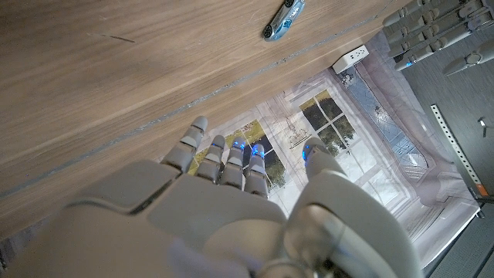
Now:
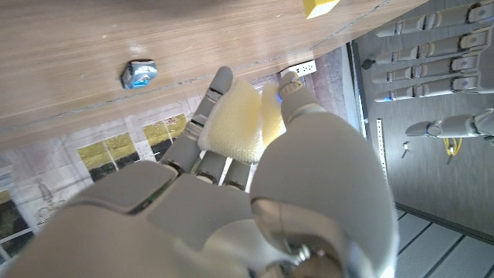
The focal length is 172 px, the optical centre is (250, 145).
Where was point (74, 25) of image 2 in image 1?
out of view
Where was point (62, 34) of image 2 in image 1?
out of view
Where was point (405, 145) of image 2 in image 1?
[481, 122]
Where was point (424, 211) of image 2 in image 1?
out of view
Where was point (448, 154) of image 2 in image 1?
out of view
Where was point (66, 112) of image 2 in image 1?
[196, 99]
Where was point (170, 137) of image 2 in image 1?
[249, 143]
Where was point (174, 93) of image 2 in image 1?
[259, 88]
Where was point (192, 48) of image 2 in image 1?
out of view
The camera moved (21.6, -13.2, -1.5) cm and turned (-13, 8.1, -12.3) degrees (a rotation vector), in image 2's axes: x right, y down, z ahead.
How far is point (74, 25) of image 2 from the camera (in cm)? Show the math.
Match in image 1: out of view, so can't triangulate
Estimated depth ≈ 12.8 cm
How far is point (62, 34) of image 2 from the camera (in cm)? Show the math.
Match in image 1: out of view, so can't triangulate
Estimated depth ≈ 13.3 cm
